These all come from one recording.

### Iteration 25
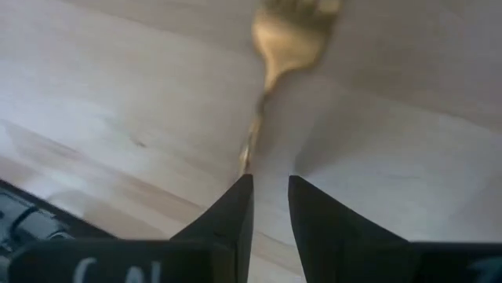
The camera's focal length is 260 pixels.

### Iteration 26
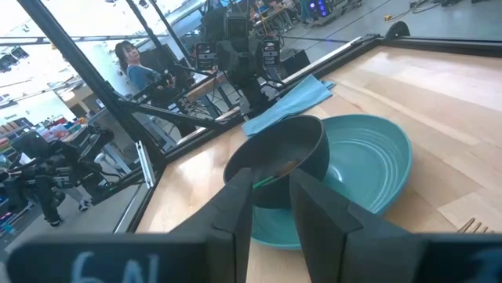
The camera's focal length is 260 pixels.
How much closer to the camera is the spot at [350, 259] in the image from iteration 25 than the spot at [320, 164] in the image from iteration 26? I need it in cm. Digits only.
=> 23.4
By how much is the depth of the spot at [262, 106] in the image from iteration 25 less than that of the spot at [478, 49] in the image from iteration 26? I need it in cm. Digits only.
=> 32.1
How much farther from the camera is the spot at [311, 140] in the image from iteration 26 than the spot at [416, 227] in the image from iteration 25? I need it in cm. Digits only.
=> 25.7
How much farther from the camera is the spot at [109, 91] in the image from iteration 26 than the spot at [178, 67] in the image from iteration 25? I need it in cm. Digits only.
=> 60.9
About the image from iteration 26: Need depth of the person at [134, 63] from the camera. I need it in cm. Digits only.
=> 268.8
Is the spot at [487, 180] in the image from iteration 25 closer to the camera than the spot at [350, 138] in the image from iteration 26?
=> Yes.
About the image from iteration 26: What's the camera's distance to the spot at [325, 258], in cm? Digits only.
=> 7.2
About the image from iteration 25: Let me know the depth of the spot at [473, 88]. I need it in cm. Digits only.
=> 7.2
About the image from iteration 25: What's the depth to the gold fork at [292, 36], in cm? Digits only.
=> 8.2
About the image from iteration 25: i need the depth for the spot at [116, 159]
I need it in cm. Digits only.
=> 15.8
